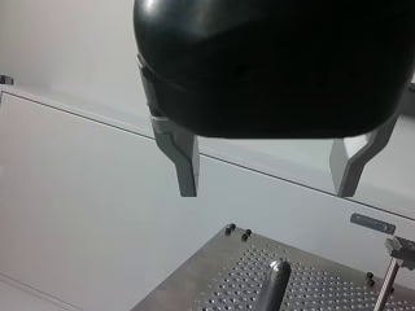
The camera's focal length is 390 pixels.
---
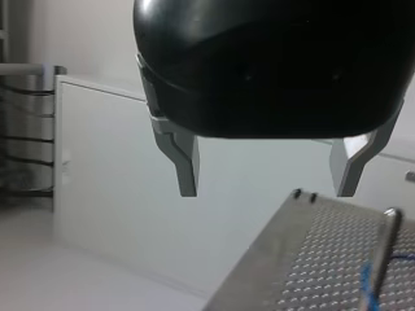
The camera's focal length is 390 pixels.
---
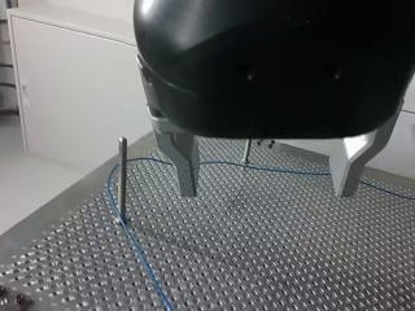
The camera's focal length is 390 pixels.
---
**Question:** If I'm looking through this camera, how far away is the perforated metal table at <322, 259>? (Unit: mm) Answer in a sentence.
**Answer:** That's 640 mm.

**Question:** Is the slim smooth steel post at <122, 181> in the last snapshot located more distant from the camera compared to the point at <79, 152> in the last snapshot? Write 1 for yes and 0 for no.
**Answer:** 0

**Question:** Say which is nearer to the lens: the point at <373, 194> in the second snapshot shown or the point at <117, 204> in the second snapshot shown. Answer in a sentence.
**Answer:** The point at <373, 194> in the second snapshot shown is closer to the camera.

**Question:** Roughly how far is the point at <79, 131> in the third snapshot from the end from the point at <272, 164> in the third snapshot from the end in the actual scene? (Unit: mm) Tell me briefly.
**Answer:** 638 mm

